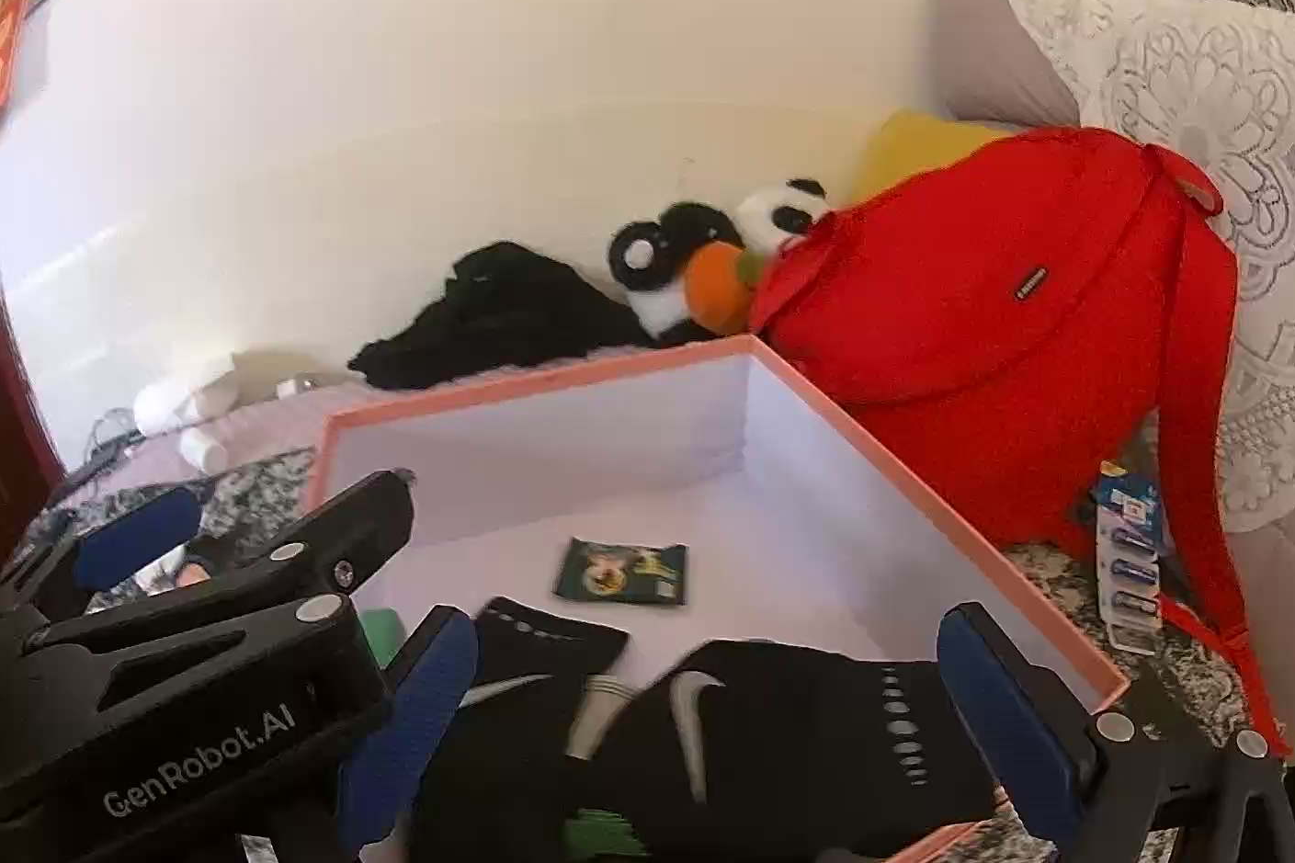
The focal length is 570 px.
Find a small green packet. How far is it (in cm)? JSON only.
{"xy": [621, 572], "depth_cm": 39.4}
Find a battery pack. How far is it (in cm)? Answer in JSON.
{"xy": [1130, 562], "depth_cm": 37.9}
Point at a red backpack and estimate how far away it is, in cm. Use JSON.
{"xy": [978, 314], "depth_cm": 41.4}
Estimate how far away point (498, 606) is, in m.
0.36
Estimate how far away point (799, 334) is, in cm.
46.6
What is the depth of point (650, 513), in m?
0.45
